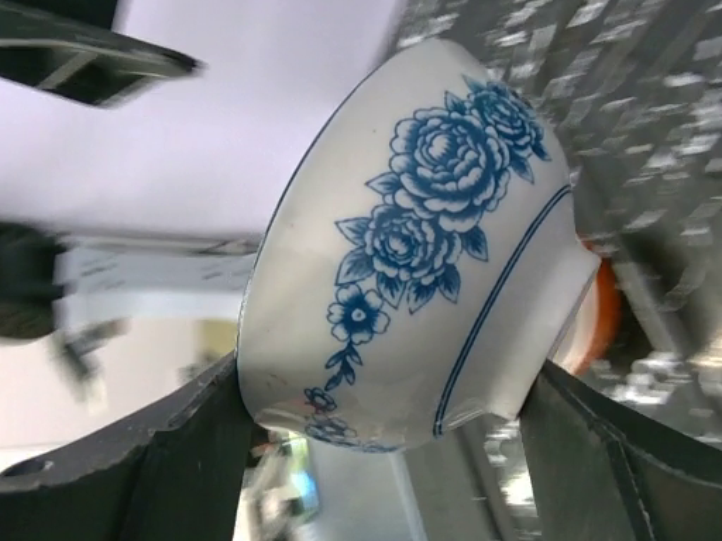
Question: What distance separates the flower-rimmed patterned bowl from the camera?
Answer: approximately 10.6 centimetres

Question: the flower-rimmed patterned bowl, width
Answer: approximately 6.6 centimetres

